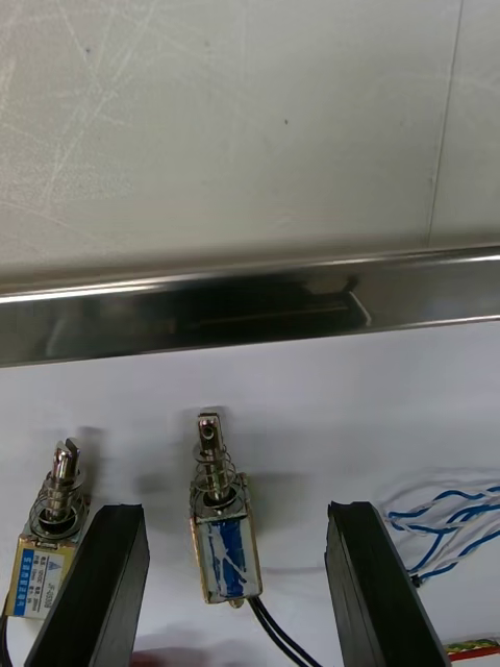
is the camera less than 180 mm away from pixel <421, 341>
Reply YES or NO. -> YES.
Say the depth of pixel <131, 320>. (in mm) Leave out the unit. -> 89
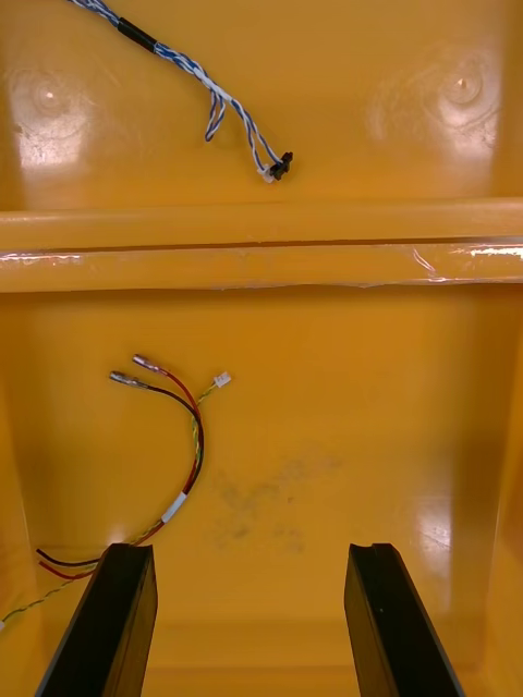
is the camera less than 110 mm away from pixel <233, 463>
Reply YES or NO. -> NO.
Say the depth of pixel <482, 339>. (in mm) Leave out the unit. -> 242
